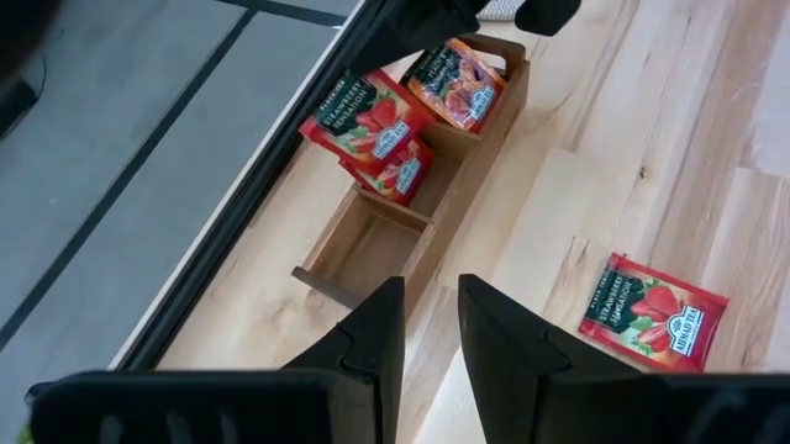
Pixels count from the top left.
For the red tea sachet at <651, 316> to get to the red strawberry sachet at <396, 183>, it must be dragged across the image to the left.
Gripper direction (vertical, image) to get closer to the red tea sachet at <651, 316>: down.
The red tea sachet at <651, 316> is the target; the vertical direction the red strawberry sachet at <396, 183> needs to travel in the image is down.
